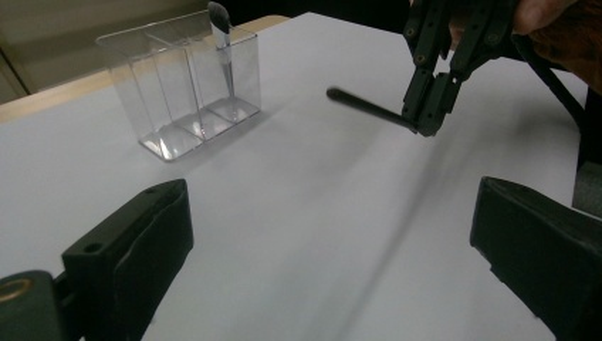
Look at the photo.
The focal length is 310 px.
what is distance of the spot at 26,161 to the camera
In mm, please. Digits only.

282

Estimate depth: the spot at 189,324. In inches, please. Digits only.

7.1

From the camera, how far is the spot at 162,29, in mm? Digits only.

282

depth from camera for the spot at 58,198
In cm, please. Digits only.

25.1

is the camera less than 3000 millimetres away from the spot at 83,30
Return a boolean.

True

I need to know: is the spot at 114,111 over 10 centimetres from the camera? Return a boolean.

True

